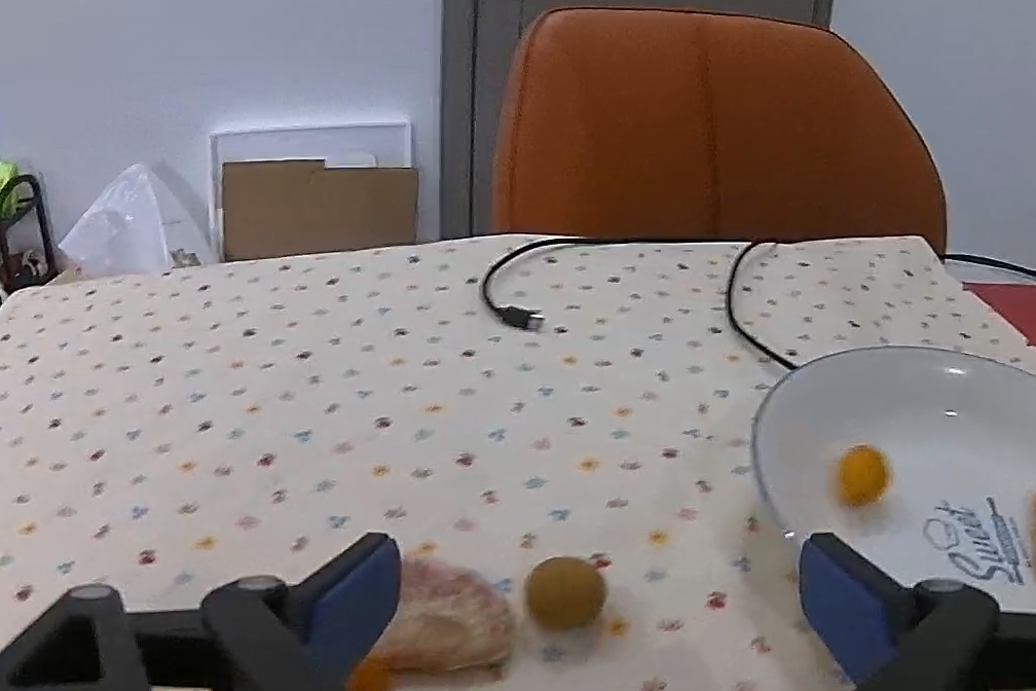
Prompt: Project the centers of the small orange round fruit @ column 864, row 475 and the small olive-brown round fruit @ column 566, row 590 onto the image's horizontal axis. Which end of the resulting interval, right or left, comes from the small olive-brown round fruit @ column 566, row 590?
Response: left

Prompt: In a pixel editor, which arrow, right or left, would you hold to drag a marker placed on the small orange round fruit @ column 864, row 475 over to the pinkish peeled segment?
Response: left

Prompt: Which has less clearance from the photo's top edge, the pinkish peeled segment or the small orange round fruit @ column 864, row 475?
Response: the small orange round fruit

Prompt: Suppose the photo is turned upside down. Does the small orange round fruit @ column 864, row 475 end up nearer the top than the pinkish peeled segment?
Response: no

